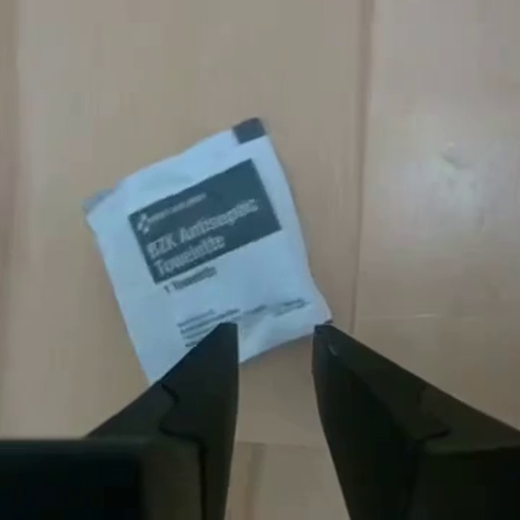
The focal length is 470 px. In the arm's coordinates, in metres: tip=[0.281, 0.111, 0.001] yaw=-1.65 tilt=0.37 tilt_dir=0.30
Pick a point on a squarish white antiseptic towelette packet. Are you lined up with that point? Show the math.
Squarish white antiseptic towelette packet: at (208, 259)
Going straight down, the gripper lands at: (278, 335)
Gap right in the picture ≈ -0.018 m
Gap up in the picture ≈ 0.019 m
Picture right, in the arm's axes = (cos(yaw), sin(yaw)) = (cos(-1.65), sin(-1.65)) = (-0.079, -0.997)
Picture up, in the arm's axes = (-sin(yaw), cos(yaw)) = (0.997, -0.079)
Move = gap right × picture right + gap up × picture up = -0.018 × (-0.079, -0.997) + 0.019 × (0.997, -0.079) = (0.020, 0.016) m
Goal = tip + move = (0.281, 0.111) + (0.020, 0.016) = (0.301, 0.127) m
Distance to move = √(0.020² + 0.016²) = 0.026 m
Lined up (within 0.02 m)? 0.026 ≥ 0.02, so no
